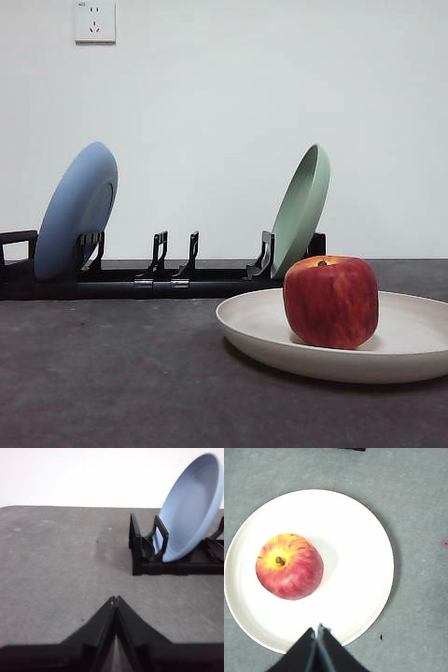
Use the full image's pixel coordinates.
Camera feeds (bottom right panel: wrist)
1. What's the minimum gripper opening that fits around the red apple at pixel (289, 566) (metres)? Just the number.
0.073
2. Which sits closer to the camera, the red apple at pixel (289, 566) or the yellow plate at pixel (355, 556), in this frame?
red apple
